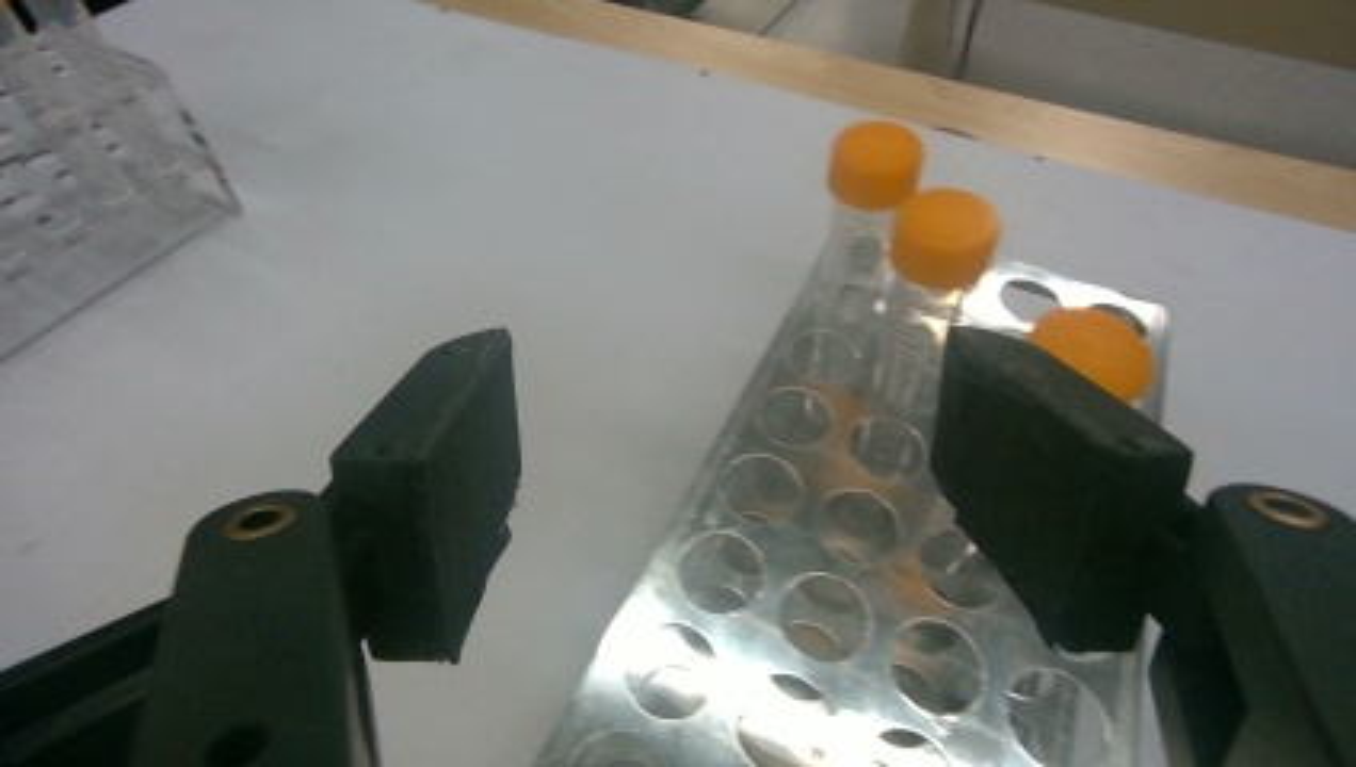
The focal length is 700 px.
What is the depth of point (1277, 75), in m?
1.768
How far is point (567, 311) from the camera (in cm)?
29.9
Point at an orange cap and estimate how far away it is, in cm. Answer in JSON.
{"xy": [877, 148], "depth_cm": 15.5}
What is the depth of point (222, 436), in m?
0.258
